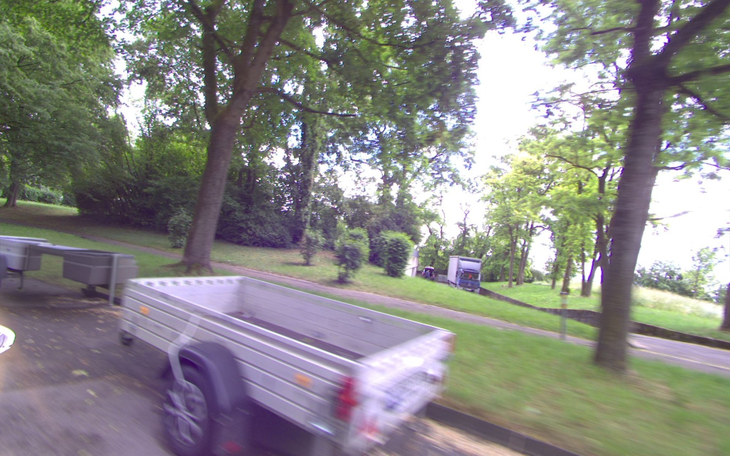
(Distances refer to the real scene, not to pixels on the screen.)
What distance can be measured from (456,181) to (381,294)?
17.3 m

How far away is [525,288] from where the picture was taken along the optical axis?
36.0 m

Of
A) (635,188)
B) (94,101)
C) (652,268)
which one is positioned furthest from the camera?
(652,268)

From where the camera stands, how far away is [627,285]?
4700 mm

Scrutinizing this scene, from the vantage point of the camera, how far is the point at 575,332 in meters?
9.09

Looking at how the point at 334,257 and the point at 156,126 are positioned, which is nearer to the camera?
the point at 334,257

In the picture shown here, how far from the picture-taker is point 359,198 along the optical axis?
23.2 m

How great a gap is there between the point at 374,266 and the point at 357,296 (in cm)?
956

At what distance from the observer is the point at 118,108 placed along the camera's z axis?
20.9 metres

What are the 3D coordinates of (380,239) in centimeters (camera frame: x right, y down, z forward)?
(79, 8, 2192)

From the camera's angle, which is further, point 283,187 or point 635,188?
point 283,187

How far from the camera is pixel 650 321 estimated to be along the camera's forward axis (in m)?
14.8

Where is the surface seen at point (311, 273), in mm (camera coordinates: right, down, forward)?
(-2072, 1271, 14229)

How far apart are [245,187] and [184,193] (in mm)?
3375

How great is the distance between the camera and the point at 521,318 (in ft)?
32.1

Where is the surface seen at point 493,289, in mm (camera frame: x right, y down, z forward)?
(13736, 5327, 40600)

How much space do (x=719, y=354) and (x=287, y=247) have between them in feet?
57.2

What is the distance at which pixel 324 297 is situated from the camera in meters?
8.47

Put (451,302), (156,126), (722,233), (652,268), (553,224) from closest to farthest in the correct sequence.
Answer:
(451,302) → (722,233) → (156,126) → (553,224) → (652,268)

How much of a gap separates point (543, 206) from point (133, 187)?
24702 millimetres

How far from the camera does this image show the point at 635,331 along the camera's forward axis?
185 inches

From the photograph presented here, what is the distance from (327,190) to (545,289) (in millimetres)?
23246

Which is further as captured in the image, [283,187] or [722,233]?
[283,187]
